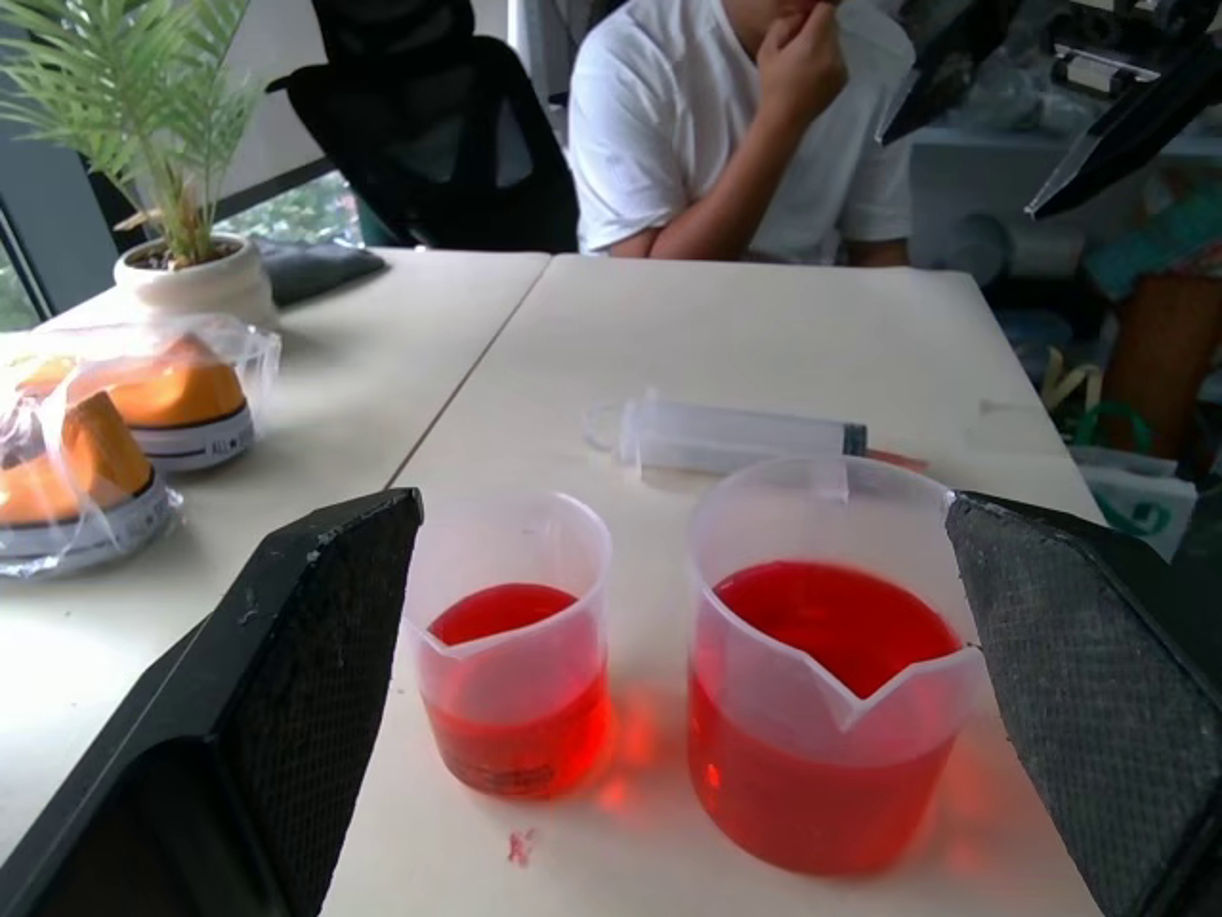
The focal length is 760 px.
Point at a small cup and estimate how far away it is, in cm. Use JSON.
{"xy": [506, 581], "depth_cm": 28.2}
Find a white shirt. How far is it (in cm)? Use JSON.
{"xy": [663, 94], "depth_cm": 86.3}
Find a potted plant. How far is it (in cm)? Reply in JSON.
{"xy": [121, 81], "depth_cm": 43.5}
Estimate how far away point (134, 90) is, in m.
0.440
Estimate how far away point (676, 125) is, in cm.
87.4
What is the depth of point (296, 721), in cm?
6.6
